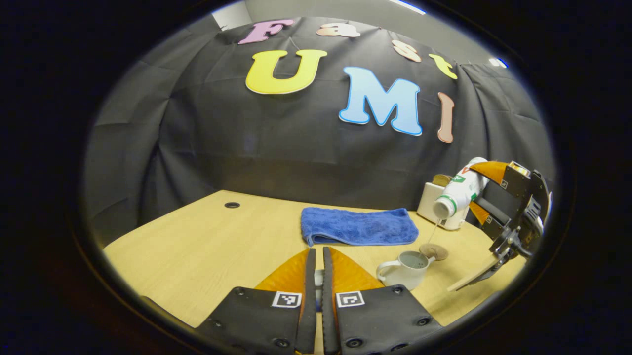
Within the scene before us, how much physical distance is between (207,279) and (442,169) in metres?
1.02

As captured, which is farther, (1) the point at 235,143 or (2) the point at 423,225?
(1) the point at 235,143

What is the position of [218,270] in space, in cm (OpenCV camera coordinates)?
(-18.0, 18.1, 19.5)

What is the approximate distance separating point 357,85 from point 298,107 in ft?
0.95

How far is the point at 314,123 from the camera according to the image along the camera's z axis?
0.61 meters

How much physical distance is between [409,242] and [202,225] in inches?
23.33

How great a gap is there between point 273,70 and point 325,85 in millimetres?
252

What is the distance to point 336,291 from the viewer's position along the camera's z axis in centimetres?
7.0

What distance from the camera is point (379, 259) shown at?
312 millimetres

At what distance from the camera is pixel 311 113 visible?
605mm

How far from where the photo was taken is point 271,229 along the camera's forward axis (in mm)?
412

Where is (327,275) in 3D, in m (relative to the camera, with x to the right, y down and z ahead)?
(0.005, 0.070, 0.087)

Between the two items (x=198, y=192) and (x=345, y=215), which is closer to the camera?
(x=345, y=215)

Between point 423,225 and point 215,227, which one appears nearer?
point 215,227

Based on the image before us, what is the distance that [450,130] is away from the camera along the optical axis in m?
0.63

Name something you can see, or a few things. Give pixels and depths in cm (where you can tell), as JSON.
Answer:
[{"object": "pale wood-grain table", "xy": [197, 246], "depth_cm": 23.9}, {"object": "round brown coaster", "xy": [435, 251], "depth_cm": 30.4}, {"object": "white rectangular box", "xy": [428, 203], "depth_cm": 60.1}, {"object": "teapot", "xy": [407, 268], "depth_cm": 17.7}, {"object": "folded blue terry towel", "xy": [358, 226], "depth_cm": 43.1}, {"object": "bottle", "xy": [456, 193]}]

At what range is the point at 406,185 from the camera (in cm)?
68.2

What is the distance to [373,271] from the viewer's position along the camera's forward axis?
0.26m
